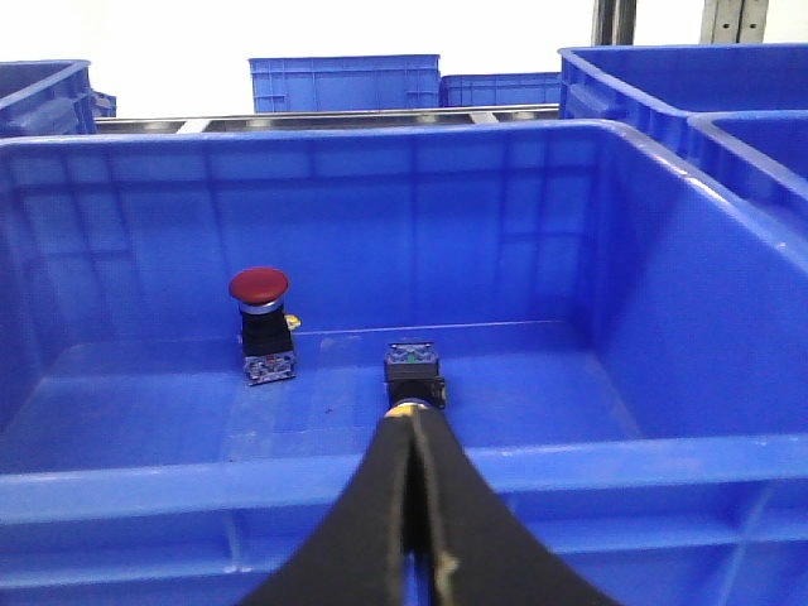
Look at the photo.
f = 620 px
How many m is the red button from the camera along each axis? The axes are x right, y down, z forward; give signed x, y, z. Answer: [-0.095, -0.003, 0.395]
